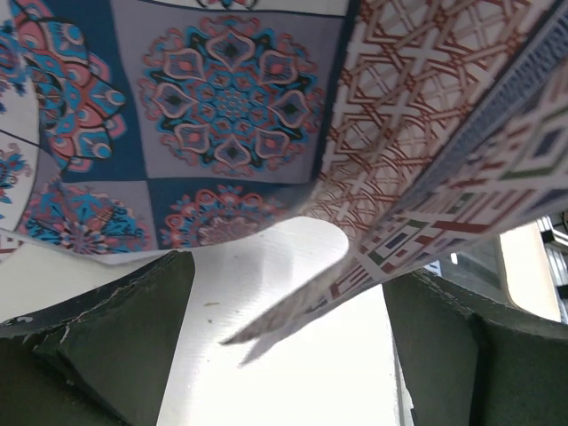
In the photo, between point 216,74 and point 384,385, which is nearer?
point 216,74

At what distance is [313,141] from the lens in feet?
0.824

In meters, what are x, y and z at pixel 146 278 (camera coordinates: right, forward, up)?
(-0.043, 0.107, -0.019)

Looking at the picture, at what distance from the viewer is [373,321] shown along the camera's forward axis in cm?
43.0

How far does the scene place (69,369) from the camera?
0.223 feet

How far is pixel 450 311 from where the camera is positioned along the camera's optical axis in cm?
8.5

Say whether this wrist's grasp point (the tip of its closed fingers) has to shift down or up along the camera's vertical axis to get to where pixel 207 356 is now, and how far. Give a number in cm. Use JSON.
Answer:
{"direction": "down", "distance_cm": 10.9}

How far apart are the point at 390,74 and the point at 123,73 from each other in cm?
15.8

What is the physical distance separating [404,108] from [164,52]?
0.149 m

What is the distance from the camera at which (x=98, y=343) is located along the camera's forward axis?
0.078 metres

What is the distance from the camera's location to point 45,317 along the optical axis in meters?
0.077

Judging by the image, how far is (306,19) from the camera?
0.191 m

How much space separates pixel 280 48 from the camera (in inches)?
7.95

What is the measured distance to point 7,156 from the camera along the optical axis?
11.47 inches

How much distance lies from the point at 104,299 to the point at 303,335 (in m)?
0.310

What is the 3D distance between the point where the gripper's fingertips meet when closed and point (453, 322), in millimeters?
78

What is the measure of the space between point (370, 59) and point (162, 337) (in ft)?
0.607

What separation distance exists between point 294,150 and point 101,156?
0.135 meters

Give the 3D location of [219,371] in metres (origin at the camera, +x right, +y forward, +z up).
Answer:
(-0.059, 0.315, -0.141)

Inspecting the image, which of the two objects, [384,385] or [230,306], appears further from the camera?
[384,385]

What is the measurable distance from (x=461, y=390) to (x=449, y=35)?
0.593 feet

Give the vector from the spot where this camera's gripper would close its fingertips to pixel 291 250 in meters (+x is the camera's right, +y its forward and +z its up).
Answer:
(0.008, 0.258, -0.022)

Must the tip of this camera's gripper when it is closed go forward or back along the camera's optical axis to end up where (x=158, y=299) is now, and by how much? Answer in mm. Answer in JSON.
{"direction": "back", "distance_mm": 37}

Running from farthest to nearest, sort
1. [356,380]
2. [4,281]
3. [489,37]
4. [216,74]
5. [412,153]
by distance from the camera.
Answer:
[356,380] → [4,281] → [412,153] → [216,74] → [489,37]

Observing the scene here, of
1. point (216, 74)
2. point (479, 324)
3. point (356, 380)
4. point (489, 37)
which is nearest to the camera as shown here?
point (479, 324)

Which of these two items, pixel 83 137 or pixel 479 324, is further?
pixel 83 137

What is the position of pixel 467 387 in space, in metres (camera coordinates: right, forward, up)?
(0.041, 0.076, -0.038)
